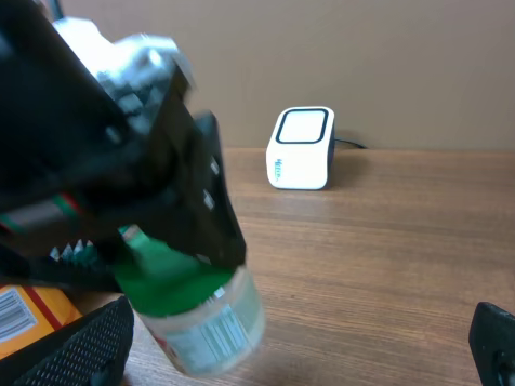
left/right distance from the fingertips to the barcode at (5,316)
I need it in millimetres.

left 196

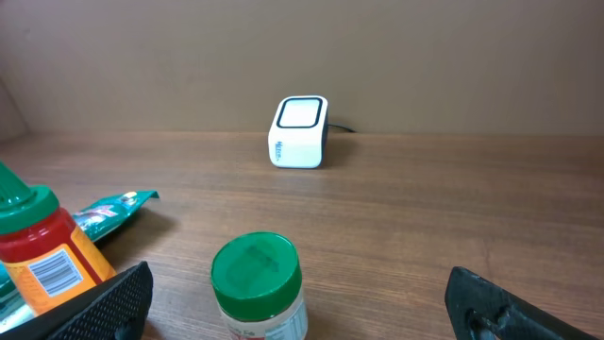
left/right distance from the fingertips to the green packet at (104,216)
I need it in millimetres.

left 240

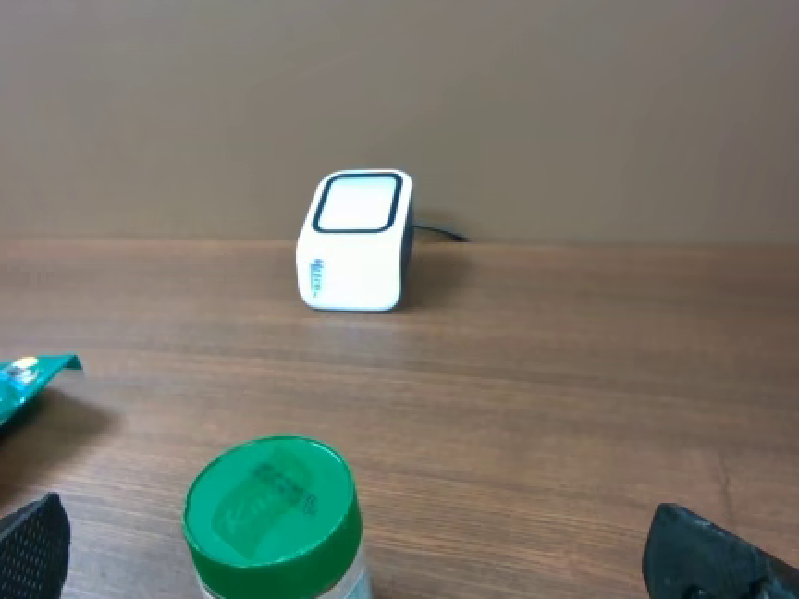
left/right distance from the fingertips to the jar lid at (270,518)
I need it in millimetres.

left 31

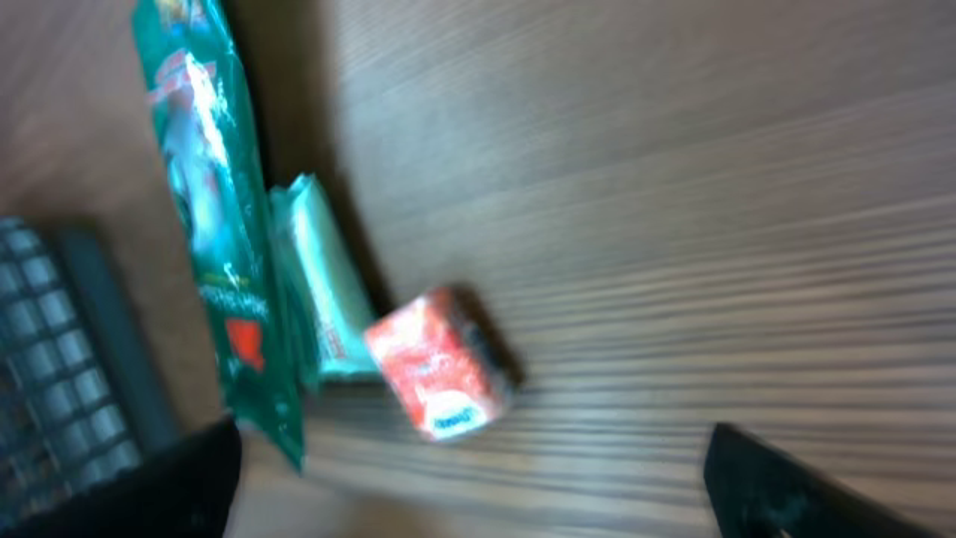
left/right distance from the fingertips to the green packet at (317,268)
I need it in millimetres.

left 89

